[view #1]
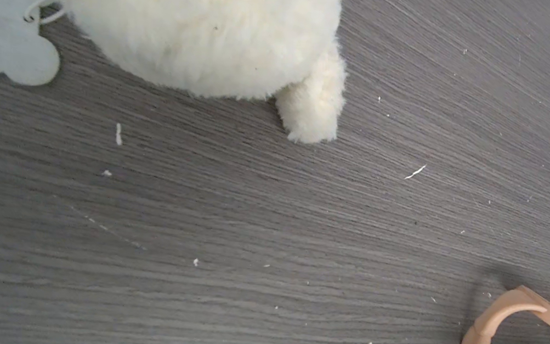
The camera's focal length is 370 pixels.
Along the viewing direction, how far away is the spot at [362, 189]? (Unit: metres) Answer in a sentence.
Measured from the camera, the spot at [362, 189] is 0.234 meters away.
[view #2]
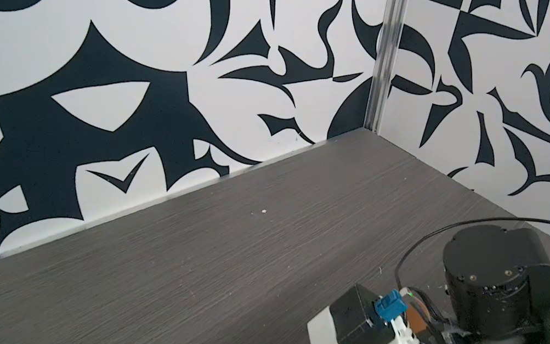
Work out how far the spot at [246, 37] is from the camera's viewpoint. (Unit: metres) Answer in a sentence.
Along the camera's viewing axis, the spot at [246, 37] is 0.637 meters out.
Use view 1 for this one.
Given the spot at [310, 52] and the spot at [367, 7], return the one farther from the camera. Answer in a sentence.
Between the spot at [367, 7] and the spot at [310, 52], the one that lies farther from the camera is the spot at [367, 7].
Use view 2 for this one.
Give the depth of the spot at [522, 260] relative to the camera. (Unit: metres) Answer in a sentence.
Measured from the camera, the spot at [522, 260] is 0.216 meters away.
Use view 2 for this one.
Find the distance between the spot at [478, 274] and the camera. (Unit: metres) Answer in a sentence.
The camera sees the spot at [478, 274] at a depth of 0.222 meters.
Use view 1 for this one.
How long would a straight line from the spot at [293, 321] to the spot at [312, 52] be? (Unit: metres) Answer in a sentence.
The estimated distance from the spot at [312, 52] to the spot at [293, 321] is 0.134 meters.
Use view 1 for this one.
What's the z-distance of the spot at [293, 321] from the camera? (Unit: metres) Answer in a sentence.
The camera sees the spot at [293, 321] at a depth of 0.203 meters.
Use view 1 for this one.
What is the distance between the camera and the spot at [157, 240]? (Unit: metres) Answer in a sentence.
Relative to the camera, the spot at [157, 240] sits at a depth of 0.187 meters.
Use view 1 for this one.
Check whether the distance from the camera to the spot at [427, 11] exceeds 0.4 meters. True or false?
False
